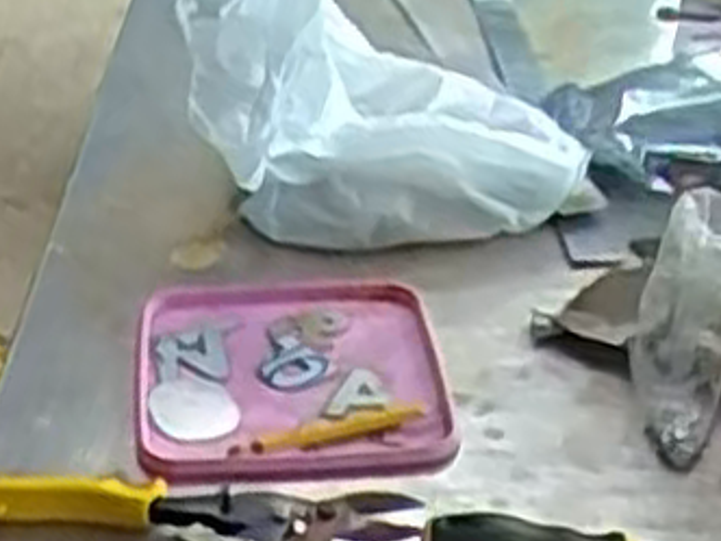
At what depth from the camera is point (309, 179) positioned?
107.7 centimetres

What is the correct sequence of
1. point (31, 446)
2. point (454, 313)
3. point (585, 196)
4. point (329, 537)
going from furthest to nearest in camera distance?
point (585, 196), point (454, 313), point (31, 446), point (329, 537)

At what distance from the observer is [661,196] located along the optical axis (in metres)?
1.16

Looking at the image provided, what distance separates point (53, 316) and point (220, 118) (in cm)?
17.1

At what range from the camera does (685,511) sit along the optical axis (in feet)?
2.70

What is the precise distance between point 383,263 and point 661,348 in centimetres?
22.2

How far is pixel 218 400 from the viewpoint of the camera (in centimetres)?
88.6

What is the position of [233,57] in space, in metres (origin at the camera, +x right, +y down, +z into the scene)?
(-0.091, -0.152, 1.063)

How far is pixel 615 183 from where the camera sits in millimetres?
1182

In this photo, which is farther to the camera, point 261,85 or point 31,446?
point 261,85

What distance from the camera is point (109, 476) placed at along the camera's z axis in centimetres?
79.6

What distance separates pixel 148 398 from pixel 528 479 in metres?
0.24

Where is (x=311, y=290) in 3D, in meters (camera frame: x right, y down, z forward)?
(-0.034, 0.013, 1.015)

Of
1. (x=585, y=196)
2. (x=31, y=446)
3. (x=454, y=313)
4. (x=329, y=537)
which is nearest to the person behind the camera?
(x=329, y=537)

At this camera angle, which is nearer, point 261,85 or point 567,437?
point 567,437

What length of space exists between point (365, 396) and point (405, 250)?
0.19m

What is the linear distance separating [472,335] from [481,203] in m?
0.14

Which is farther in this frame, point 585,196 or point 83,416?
point 585,196

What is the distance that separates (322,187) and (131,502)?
0.36m

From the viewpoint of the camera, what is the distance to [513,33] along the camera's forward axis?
4.579 ft

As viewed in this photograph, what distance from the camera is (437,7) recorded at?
1487mm

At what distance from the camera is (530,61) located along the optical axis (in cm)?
137.3

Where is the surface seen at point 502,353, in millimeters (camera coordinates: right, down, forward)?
(93, 54, 970)
